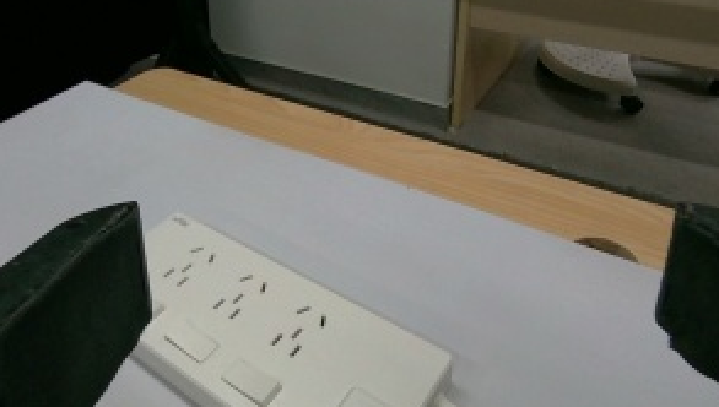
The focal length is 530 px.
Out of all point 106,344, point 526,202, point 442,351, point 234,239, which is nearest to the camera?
point 106,344

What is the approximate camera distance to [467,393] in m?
0.28

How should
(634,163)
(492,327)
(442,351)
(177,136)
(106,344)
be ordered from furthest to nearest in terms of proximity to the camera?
(634,163) → (177,136) → (492,327) → (442,351) → (106,344)

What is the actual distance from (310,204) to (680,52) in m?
1.18

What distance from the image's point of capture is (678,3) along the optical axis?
46.02 inches

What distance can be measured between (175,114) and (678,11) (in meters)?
1.16

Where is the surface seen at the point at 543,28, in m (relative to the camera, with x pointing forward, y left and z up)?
(1.348, -0.469, 0.448)

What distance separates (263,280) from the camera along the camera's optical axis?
0.32 m

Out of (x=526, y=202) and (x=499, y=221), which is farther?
(x=526, y=202)

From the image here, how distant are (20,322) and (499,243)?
0.34 meters

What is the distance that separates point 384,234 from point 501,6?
1.18 metres

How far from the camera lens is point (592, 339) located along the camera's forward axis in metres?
0.31

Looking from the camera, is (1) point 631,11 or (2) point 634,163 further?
(2) point 634,163

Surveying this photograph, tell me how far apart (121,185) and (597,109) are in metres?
1.63

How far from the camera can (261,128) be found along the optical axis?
53.6 cm

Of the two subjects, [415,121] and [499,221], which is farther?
[415,121]

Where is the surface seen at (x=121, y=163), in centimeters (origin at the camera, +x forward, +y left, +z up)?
(46.1, 20.9, 3.6)

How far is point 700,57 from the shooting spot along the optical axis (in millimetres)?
1206

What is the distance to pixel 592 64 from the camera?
5.595ft

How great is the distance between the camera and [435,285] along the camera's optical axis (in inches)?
13.46

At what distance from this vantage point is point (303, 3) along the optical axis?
1.64 meters

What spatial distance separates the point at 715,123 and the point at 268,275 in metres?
1.77

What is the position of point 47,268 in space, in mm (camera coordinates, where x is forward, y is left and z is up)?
(69, 41, -8)
